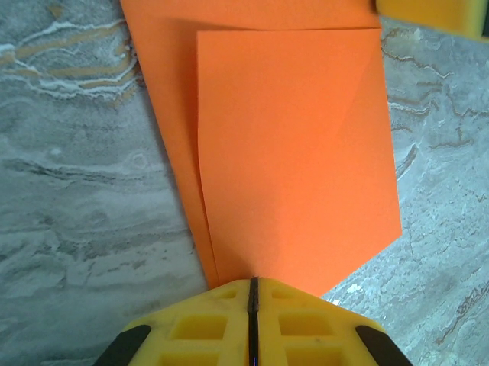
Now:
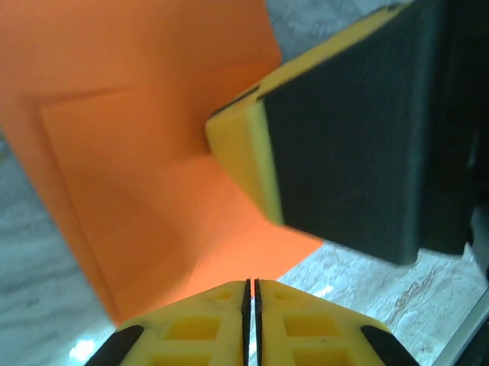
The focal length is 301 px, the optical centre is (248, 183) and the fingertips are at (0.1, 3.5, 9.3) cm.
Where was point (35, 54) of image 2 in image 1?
out of view
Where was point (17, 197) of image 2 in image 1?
[137, 144]
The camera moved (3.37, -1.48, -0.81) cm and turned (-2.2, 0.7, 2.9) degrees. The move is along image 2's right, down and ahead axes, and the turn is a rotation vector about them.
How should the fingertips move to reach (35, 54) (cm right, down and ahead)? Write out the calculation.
In image 1: out of view, so can't triangulate
Depth by eye ≈ 7.7 cm
Right of the camera = (x - centre x) * depth / focal length = (35 - 248) * 7.7 / 301 = -5.4 cm
Down from the camera = (y - centre y) * depth / focal length = (54 - 183) * 7.7 / 301 = -3.3 cm
From the fingertips = (right, down, depth) - fingertips = (-5.4, -3.3, 7.7) - (0.1, 3.5, 9.3) = (-5.5, -6.8, -1.6) cm
Would the fingertips close on that exact spot? no
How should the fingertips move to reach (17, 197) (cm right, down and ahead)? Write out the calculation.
In image 1: (137, 144)
Lens distortion: small
Without the rotation = (137, 144) rotated by (2.2, -0.7, -2.9) degrees = (130, 138)
Parallax in x = 130 - 17 = 113 px
Pixels from centre = 130 - 248 = -118 px
Depth = (focal length * move right - pixels from centre * move ahead) / parallax = (301 * 3.37 - (-118) * (-0.81)) / 113 = (1014.37 - 95.58) / 113 = 918.79 / 113 = 8.1 cm
Right of the camera = (x - centre x) * depth / focal length = (17 - 248) * 8.1 / 301 = -6.2 cm
Down from the camera = (y - centre y) * depth / focal length = (197 - 183) * 8.1 / 301 = 0.4 cm
From the fingertips = (right, down, depth) - fingertips = (-6.2, 0.4, 8.1) - (0.1, 3.5, 9.3) = (-6.3, -3.1, -1.2) cm
Would the fingertips close on that exact spot? no
